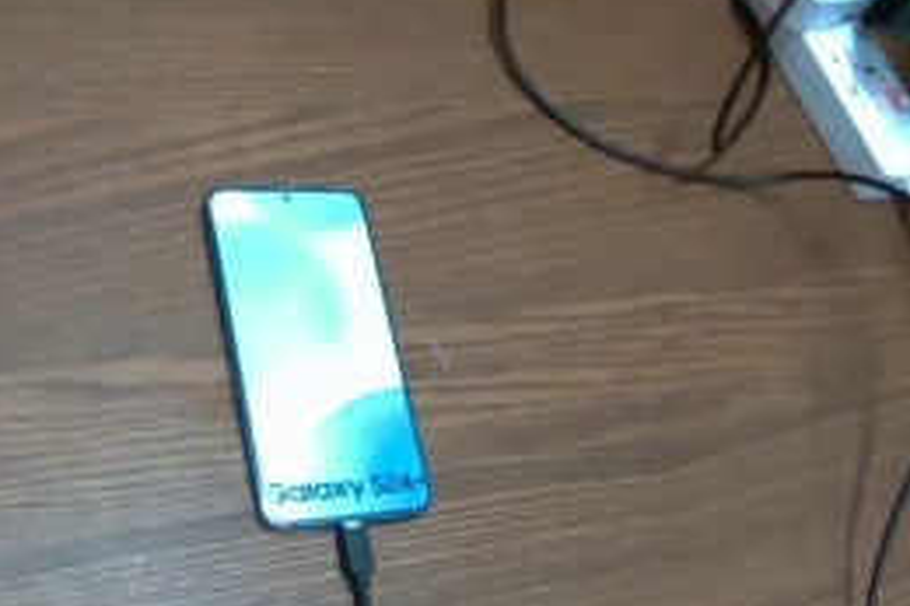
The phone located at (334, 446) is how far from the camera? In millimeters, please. 476
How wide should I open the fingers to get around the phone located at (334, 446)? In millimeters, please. 75
